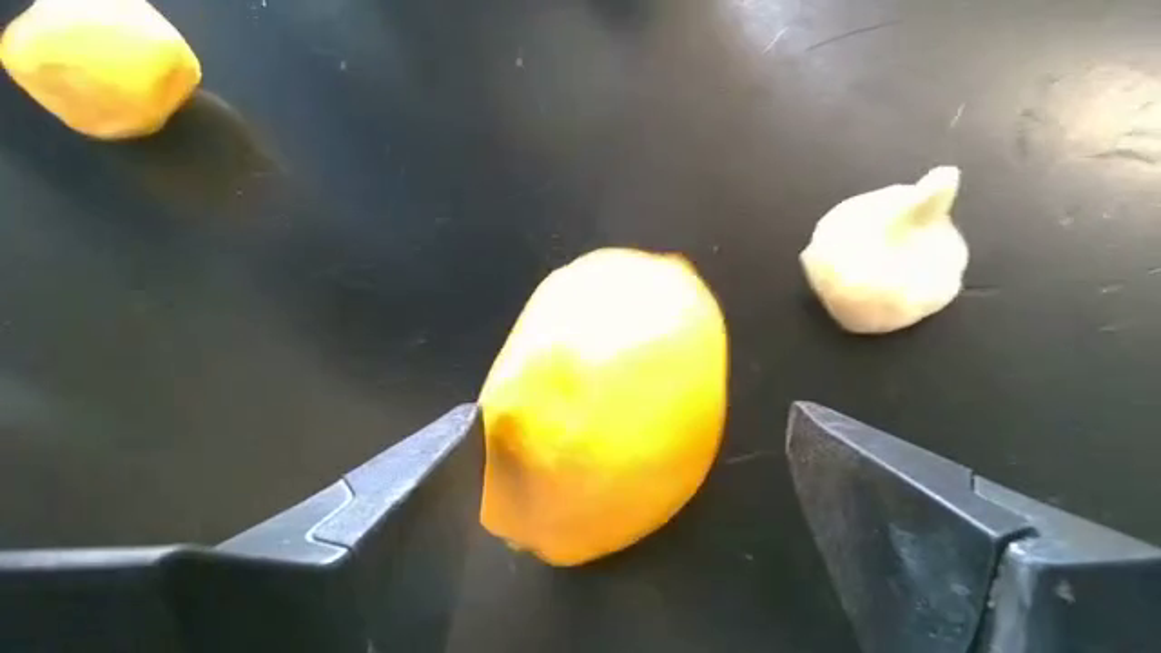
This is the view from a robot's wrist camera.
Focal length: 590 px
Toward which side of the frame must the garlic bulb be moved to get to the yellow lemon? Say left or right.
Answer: left
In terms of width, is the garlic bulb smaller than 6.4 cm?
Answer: yes
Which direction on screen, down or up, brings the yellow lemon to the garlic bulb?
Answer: up
